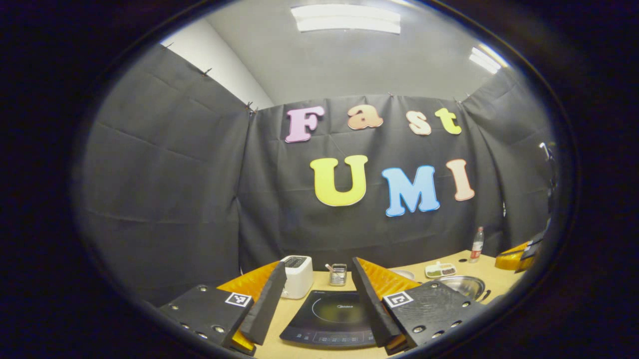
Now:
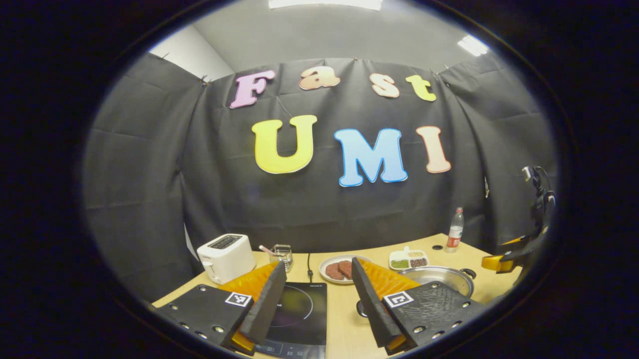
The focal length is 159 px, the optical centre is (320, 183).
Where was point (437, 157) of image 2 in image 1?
[463, 186]
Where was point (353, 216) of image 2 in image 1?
[396, 240]
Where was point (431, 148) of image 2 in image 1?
[458, 180]
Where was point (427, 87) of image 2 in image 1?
[453, 119]
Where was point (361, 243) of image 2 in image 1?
[402, 261]
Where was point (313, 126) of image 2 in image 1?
[365, 166]
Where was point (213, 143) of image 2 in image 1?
[271, 174]
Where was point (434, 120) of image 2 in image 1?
[460, 152]
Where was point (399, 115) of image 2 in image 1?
[432, 150]
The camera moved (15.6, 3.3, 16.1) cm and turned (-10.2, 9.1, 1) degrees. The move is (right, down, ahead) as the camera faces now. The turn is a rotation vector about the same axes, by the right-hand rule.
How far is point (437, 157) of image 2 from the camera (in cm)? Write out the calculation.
Match in image 1: (463, 186)
Lens distortion: too large to triangulate
Depth by eye ≈ 75.8 cm
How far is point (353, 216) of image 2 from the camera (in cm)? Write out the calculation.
Match in image 1: (396, 240)
Lens distortion: too large to triangulate
Depth by eye ≈ 78.2 cm
